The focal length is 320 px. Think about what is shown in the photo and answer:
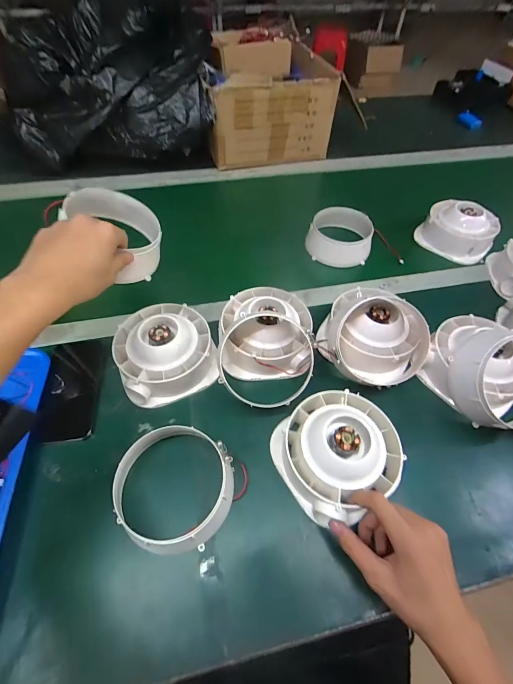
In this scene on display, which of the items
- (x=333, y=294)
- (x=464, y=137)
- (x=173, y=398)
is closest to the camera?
(x=173, y=398)

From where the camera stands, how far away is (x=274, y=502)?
0.36 m

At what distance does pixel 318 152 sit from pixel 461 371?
0.66 metres

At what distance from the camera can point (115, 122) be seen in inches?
26.58

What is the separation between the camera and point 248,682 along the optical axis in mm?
359

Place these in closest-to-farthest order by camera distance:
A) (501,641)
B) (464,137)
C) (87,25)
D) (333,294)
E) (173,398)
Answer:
(173,398)
(333,294)
(87,25)
(501,641)
(464,137)

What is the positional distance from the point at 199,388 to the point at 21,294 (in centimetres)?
23.9

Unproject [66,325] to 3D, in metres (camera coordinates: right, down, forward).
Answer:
(-0.296, -0.026, 0.499)

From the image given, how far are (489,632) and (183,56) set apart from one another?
1.57 m

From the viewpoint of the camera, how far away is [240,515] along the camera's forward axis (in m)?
0.36

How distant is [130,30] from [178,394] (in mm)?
689

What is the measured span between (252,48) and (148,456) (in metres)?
0.90

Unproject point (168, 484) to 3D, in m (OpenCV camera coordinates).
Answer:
(-0.101, 0.164, 0.369)

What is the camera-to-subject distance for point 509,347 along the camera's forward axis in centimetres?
41.9

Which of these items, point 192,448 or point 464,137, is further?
point 464,137

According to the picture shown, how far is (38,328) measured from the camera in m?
0.26

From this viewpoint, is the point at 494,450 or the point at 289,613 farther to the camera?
the point at 494,450

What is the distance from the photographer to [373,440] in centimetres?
35.2

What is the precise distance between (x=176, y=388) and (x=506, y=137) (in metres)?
1.38

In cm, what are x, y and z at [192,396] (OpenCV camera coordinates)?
(-8.6, 7.4, 43.5)

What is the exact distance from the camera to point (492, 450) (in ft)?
1.36

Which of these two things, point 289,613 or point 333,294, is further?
point 333,294

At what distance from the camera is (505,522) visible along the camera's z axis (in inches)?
14.78
